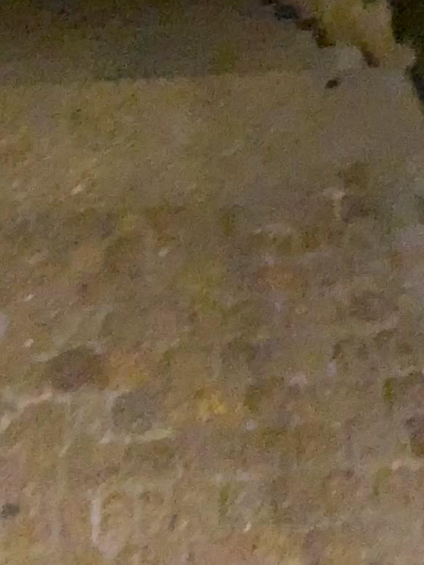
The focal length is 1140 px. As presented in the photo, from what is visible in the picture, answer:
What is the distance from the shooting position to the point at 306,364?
5.06 feet

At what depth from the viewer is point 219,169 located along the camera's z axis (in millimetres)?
1813

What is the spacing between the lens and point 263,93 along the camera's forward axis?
1.94 metres

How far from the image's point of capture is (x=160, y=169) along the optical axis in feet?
5.95

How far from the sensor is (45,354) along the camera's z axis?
1556mm

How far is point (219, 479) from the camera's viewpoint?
1.42m

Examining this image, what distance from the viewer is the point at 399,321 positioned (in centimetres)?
159

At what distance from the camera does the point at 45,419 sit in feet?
4.86
